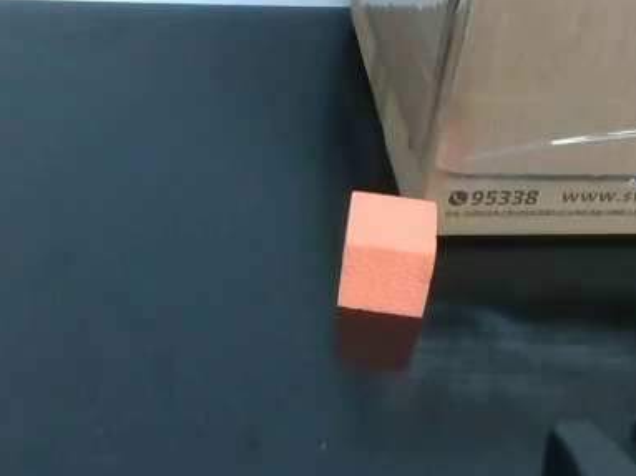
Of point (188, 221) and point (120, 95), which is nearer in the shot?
point (188, 221)

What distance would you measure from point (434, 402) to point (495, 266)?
0.090 meters

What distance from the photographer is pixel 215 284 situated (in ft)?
1.432

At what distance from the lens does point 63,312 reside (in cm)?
41.6

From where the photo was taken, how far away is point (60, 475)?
35.3 centimetres

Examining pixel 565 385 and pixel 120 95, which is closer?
pixel 565 385

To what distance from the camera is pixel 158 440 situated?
0.369 metres

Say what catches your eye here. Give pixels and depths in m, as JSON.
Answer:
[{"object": "orange cube", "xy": [386, 252], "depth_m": 0.414}, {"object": "black table", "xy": [72, 327], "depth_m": 0.410}]

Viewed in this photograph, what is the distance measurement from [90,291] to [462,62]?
182 millimetres

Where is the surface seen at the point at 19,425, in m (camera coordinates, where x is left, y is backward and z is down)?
(0.112, -0.368, 0.070)

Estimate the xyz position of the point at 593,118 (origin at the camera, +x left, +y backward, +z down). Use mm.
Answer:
(-113, -428, -49)

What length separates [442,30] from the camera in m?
0.407

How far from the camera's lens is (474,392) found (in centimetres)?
40.3

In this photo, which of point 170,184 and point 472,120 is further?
point 170,184

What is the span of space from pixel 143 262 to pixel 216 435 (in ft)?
0.337

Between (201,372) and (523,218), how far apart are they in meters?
0.168

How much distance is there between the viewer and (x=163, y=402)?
38.3 centimetres

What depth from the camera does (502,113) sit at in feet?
1.384
